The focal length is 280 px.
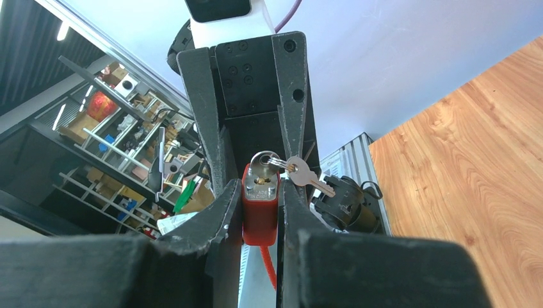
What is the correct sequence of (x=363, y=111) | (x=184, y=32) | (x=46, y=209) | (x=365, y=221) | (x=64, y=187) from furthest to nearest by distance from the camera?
1. (x=64, y=187)
2. (x=46, y=209)
3. (x=363, y=111)
4. (x=365, y=221)
5. (x=184, y=32)

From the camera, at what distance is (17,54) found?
320.0cm

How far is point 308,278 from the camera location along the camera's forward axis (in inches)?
1.20

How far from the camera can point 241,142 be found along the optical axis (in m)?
0.204

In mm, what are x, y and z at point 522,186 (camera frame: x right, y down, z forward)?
(376, 50, 402)

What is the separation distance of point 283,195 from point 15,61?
14.680 ft

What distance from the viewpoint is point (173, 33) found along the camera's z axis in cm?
67.3

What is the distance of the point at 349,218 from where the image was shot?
0.493 m

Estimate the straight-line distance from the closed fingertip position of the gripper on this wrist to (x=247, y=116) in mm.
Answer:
66

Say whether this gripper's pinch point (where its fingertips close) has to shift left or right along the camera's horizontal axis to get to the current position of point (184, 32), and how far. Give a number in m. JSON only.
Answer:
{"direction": "left", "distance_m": 0.072}

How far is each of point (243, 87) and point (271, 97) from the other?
0.020 metres

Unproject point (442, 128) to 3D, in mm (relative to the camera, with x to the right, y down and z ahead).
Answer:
(371, -52, 583)

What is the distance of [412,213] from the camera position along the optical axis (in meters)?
0.514

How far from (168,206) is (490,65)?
4.197 meters

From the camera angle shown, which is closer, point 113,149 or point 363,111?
point 363,111

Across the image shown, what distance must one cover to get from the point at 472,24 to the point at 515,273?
50.1 cm

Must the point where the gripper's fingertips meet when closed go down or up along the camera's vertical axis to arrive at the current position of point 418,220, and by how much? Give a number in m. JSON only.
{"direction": "down", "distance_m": 0.105}

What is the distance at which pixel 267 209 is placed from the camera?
97mm

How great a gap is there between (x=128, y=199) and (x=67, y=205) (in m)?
0.790

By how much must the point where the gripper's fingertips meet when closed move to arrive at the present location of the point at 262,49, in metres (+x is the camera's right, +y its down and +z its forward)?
(0.002, -0.087, 0.033)

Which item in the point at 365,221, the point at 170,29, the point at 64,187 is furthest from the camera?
the point at 64,187

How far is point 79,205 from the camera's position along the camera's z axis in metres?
3.978

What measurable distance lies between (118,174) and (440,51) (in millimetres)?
4442

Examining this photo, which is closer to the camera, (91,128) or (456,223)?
(456,223)

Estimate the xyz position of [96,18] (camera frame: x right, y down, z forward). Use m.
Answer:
(-0.428, -0.331, 0.675)

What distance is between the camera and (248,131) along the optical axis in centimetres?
20.2

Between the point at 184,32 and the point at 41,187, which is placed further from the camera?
the point at 41,187
